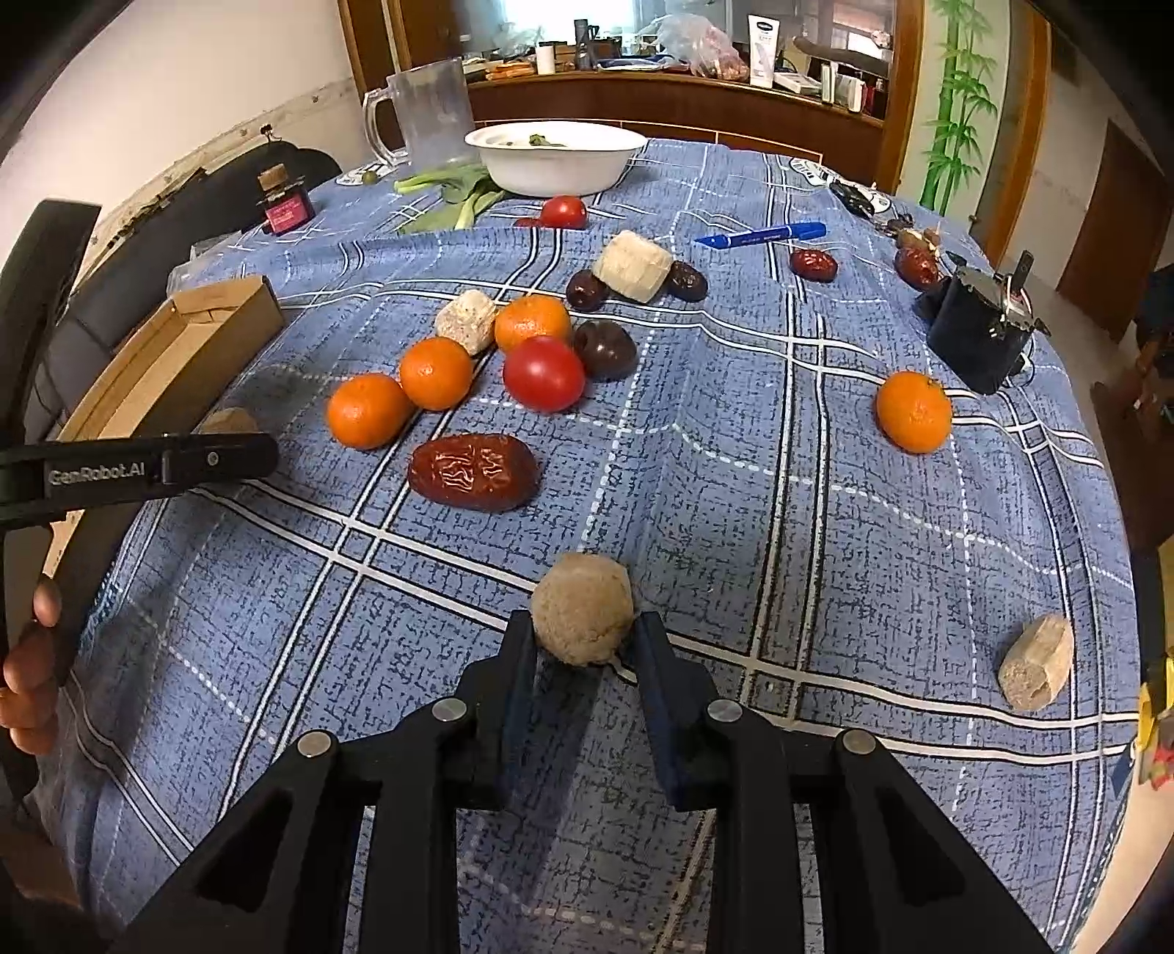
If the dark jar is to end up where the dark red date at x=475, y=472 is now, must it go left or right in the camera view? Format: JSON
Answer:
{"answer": "right"}
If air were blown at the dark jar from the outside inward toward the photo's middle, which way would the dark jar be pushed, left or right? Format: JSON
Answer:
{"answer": "right"}
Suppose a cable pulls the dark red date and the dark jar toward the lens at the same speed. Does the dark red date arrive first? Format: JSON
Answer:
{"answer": "yes"}
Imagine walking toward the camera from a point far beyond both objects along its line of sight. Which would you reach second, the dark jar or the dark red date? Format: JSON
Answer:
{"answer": "the dark red date"}
